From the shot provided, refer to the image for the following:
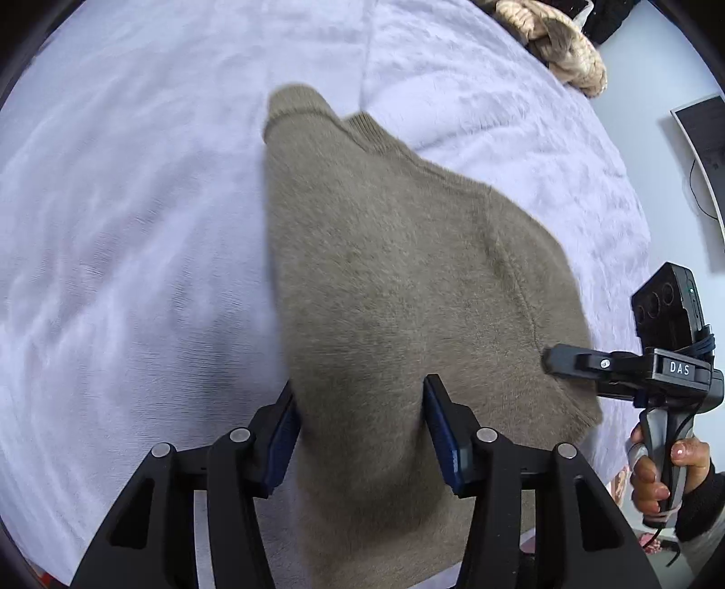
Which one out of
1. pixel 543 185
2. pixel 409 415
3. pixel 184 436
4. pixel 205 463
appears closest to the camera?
pixel 205 463

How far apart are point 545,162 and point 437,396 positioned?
1.062 feet

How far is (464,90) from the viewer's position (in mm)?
229

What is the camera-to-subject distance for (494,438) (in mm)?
72

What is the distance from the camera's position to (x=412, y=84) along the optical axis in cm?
20.9

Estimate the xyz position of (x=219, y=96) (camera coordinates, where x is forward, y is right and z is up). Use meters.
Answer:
(0.145, -0.110, 0.159)

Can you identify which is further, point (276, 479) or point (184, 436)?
point (184, 436)

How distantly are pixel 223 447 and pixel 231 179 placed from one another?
0.15m

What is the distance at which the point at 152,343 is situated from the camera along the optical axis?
12.6cm

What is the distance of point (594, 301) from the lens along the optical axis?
24.3cm

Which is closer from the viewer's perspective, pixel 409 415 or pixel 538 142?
pixel 409 415

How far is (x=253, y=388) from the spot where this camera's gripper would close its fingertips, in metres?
0.07

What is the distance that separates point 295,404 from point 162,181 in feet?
0.52

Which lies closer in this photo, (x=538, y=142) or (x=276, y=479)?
(x=276, y=479)

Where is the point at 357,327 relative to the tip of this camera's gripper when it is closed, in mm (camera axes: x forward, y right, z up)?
(-28, -2, 27)

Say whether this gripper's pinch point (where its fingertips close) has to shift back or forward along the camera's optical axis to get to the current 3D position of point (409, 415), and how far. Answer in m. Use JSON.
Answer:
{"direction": "back", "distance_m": 0.026}

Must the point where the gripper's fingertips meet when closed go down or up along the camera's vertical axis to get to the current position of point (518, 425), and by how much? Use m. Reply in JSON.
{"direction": "down", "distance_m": 0.038}

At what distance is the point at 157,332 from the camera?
0.13 meters

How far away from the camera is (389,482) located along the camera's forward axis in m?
0.10

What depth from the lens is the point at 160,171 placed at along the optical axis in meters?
0.13

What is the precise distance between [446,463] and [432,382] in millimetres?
39

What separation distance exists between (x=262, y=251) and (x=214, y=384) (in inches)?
3.24

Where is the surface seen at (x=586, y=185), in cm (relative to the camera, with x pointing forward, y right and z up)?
(29.1, 33.4, 18.0)

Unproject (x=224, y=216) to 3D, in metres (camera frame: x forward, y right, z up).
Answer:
(0.145, -0.083, 0.053)

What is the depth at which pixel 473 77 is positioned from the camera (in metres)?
0.23

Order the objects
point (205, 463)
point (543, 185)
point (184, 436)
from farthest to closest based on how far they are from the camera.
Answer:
1. point (543, 185)
2. point (184, 436)
3. point (205, 463)

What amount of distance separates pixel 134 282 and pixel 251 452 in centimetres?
13.0
